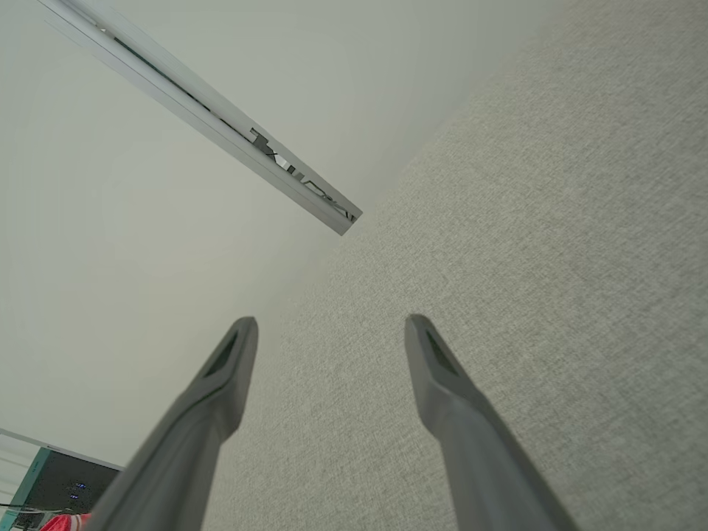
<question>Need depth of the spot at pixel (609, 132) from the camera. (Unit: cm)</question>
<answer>about 21.4 cm</answer>
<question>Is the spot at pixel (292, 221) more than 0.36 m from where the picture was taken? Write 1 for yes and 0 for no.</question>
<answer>1</answer>
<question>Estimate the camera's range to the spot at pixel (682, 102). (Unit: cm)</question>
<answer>about 19.0 cm</answer>
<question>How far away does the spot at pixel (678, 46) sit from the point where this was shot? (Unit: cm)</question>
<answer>about 21.4 cm</answer>
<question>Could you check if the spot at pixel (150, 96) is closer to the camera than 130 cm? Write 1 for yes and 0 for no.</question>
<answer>1</answer>
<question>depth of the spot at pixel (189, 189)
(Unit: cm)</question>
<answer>about 65.7 cm</answer>
